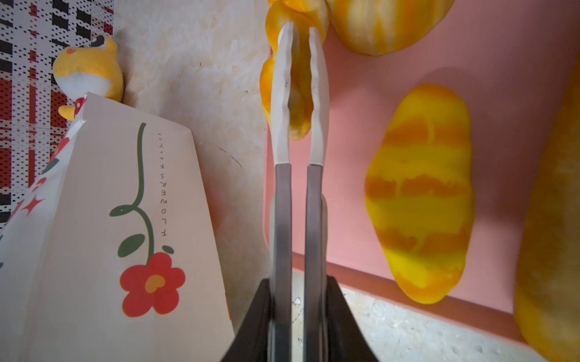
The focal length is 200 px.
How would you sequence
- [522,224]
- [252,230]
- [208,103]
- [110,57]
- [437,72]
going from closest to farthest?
1. [522,224]
2. [437,72]
3. [252,230]
4. [208,103]
5. [110,57]

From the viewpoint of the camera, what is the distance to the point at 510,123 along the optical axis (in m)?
0.122

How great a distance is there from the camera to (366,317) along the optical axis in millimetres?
169

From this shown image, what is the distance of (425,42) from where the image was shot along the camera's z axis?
144mm

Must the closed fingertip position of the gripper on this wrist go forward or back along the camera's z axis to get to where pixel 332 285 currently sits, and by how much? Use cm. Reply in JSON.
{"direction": "back", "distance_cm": 1.7}

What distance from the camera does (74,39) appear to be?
43.4 centimetres

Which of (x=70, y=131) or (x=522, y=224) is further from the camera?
(x=70, y=131)

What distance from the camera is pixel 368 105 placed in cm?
16.4

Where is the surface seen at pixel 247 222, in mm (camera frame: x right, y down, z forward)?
(-53, 49, 235)

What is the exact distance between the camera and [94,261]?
0.143 metres

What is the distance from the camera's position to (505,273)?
0.124 meters

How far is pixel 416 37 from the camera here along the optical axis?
13.9 cm

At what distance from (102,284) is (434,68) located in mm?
268

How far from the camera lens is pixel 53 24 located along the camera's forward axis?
408 millimetres

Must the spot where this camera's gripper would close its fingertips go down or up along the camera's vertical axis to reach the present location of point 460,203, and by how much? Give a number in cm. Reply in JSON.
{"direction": "up", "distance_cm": 3.7}

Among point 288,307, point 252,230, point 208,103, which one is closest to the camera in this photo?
point 288,307

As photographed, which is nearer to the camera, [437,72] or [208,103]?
[437,72]

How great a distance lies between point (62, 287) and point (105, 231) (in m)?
0.039

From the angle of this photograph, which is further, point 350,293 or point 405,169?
point 350,293

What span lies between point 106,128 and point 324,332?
251mm

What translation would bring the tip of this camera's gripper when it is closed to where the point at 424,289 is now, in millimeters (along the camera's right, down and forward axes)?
(78, 11, 25)

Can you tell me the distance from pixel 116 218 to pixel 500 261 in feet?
0.902

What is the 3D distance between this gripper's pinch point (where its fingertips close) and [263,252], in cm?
13.6

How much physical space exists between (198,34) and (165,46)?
0.086m

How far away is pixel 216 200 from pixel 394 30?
0.241 m

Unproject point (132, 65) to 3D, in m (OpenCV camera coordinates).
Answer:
(-0.305, -0.197, 0.384)

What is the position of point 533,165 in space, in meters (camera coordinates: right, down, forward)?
(0.138, -0.006, 0.117)
